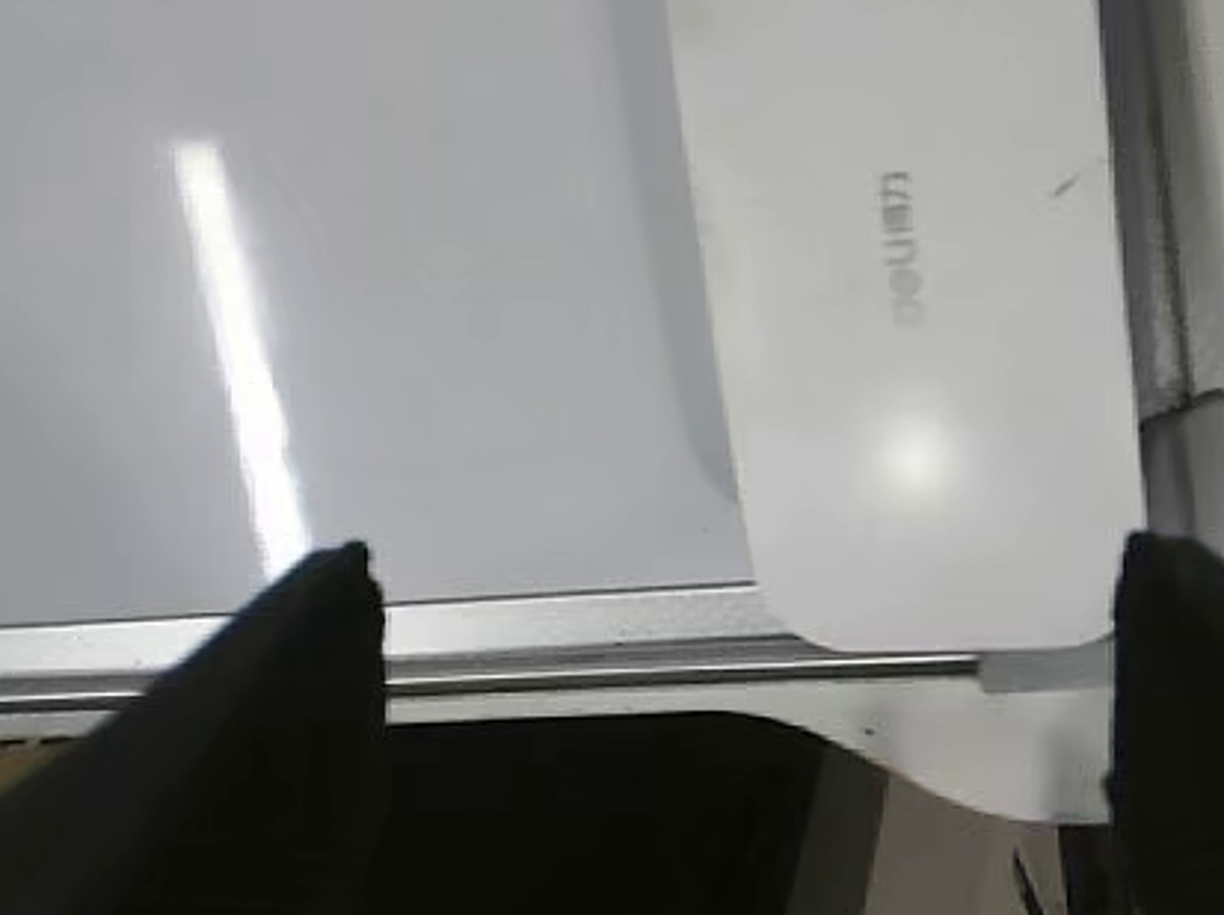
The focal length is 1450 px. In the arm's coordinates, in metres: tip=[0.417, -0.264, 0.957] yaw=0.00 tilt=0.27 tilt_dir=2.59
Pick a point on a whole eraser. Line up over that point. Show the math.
Whole eraser: at (896, 208)
Where the gripper would land: (884, 318)
Offset right in the image ≈ 0.001 m
Offset up in the image ≈ 0.017 m
Image right, in the arm's axes = (cos(yaw), sin(yaw)) = (cos(0.00), sin(0.00)) = (1.000, 0.000)
Image up, in the arm's axes = (-sin(yaw), cos(yaw)) = (0.000, 1.000)
Move = offset right × image right + offset up × image up = 0.001 × (1.000, 0.000) + 0.017 × (0.000, 1.000) = (0.001, 0.017) m
Goal = tip + move = (0.417, -0.264) + (0.001, 0.017) = (0.418, -0.247) m
Length of the move = √(0.001² + 0.017²) = 0.017 m
Lined up before moving (within 0.02 m)? 0.017 < 0.02, so yes
